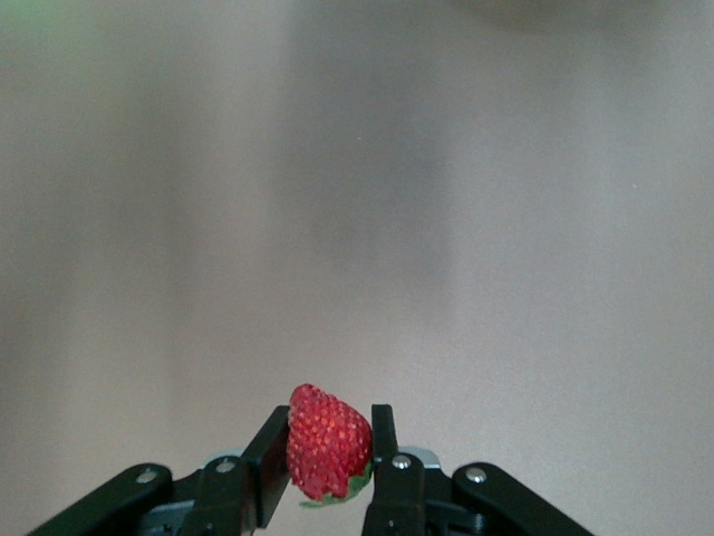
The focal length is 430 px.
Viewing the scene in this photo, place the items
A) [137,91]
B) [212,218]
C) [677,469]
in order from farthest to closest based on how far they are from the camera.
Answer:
[137,91], [212,218], [677,469]

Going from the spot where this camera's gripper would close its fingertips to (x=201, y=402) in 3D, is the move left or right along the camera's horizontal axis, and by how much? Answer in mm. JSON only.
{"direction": "left", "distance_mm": 97}

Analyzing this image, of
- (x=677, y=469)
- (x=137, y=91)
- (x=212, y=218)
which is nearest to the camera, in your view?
(x=677, y=469)

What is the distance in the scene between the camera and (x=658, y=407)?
0.251 m

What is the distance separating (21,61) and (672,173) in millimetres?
491

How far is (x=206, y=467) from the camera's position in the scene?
0.118 meters

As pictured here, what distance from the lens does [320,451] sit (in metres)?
0.124

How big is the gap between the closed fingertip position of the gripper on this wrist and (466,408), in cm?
13.1

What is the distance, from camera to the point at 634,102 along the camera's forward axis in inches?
10.73

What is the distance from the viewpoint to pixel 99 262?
0.317 meters

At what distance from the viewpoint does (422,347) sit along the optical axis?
0.275m

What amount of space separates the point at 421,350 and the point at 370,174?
0.397 feet

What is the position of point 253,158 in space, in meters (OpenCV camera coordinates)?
(-0.076, -0.080, 0.308)

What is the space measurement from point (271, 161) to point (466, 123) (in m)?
0.137

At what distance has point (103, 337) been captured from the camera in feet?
1.012

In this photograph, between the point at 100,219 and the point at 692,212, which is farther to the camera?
the point at 100,219

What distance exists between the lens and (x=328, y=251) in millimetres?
291

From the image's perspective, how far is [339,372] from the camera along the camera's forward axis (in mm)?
281

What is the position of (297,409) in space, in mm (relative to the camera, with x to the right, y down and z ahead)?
(-20, 45, 138)

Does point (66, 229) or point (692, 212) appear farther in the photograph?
point (66, 229)

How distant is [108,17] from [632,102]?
394mm

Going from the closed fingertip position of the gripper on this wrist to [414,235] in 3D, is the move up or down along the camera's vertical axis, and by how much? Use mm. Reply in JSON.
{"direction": "up", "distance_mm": 82}

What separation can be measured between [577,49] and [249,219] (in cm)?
24.8

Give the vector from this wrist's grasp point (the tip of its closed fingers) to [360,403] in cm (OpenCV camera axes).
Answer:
(1.2, 2.6, 11.3)

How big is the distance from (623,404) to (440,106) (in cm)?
21.9

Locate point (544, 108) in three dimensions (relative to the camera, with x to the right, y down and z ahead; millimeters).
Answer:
(121, -105, 281)
